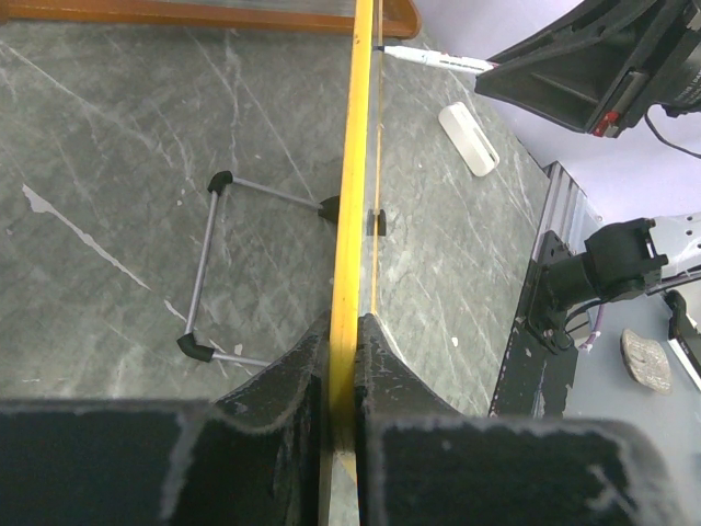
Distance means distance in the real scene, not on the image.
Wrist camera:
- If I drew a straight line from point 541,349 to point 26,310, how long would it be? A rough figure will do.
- Approximately 21 inches.
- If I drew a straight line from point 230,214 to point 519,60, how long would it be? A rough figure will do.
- Approximately 10 inches.
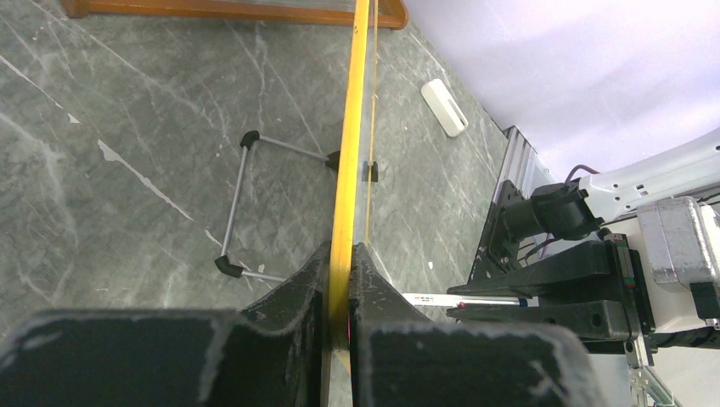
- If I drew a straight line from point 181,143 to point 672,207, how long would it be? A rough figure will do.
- Approximately 14 inches.
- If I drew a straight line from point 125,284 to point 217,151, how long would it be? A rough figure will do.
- Approximately 6 inches.
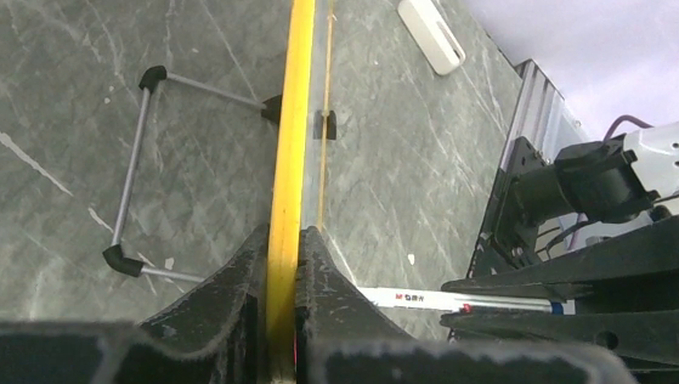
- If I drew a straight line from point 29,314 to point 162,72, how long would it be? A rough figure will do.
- Approximately 8 inches.
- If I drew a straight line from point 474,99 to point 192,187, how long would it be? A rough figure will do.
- Approximately 17 inches.
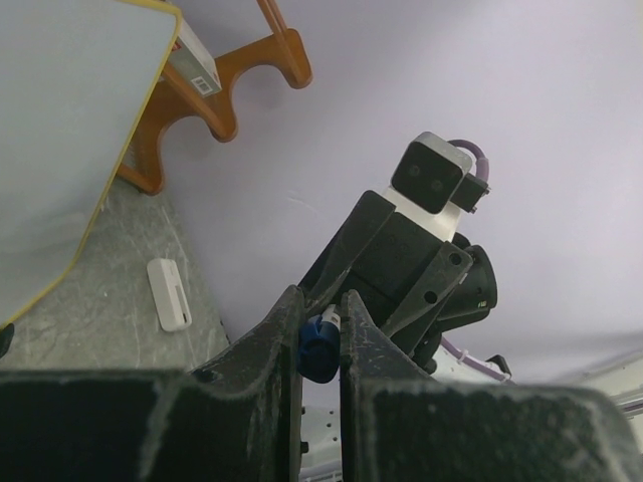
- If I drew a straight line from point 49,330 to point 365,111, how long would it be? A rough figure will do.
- Approximately 23 inches.
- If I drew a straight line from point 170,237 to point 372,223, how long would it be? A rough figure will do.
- Approximately 21 inches.
